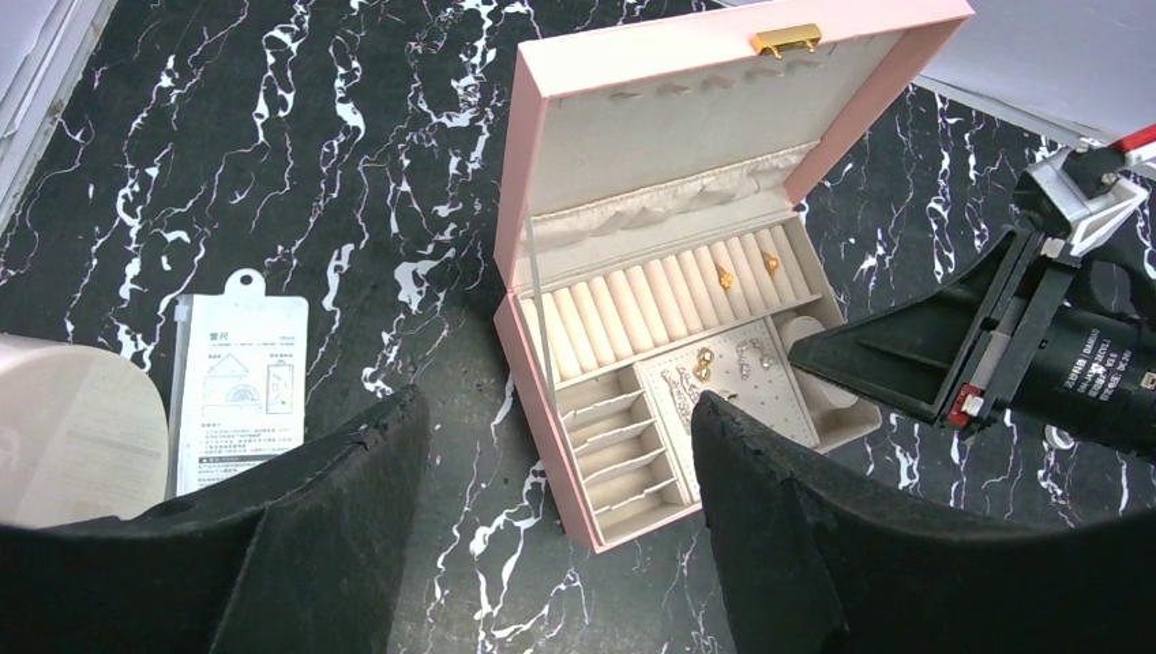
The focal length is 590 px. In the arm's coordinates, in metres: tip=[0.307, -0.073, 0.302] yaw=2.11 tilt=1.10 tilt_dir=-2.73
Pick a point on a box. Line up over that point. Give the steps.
Box: pixel (687, 116)
Going straight down, the gripper lands at: (463, 437)
Error right in the picture: about 0.093 m
Error up in the picture: about 0.159 m
Picture right, in the arm's axes = (cos(yaw), sin(yaw)) = (cos(2.11), sin(2.11)) = (-0.513, 0.858)
Picture up, in the arm's axes = (-sin(yaw), cos(yaw)) = (-0.858, -0.513)
Move = error right * picture right + error up * picture up = 0.093 * (-0.513, 0.858) + 0.159 * (-0.858, -0.513) = (-0.184, -0.002) m
Goal = tip + move = (0.307, -0.073) + (-0.184, -0.002) = (0.123, -0.075) m
Distance to move = sqrt((-0.184)^2 + (-0.002)^2) = 0.184 m
Lined up to begin with (within 0.02 m)? 0.184 >= 0.02, so no
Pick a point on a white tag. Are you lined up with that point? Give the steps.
White tag: pixel (243, 330)
Going straight down, the gripper lands at: (463, 437)
Error right in the picture: about -0.152 m
Error up in the picture: about 0.069 m
Picture right, in the arm's axes = (cos(yaw), sin(yaw)) = (cos(2.11), sin(2.11)) = (-0.513, 0.858)
Picture up, in the arm's axes = (-sin(yaw), cos(yaw)) = (-0.858, -0.513)
Move = error right * picture right + error up * picture up = -0.152 * (-0.513, 0.858) + 0.069 * (-0.858, -0.513) = (0.019, -0.166) m
Goal = tip + move = (0.307, -0.073) + (0.019, -0.166) = (0.326, -0.239) m
Distance to move = sqrt(0.019^2 + (-0.166)^2) = 0.167 m
Lined up (within 0.02 m)? 0.167 >= 0.02, so no
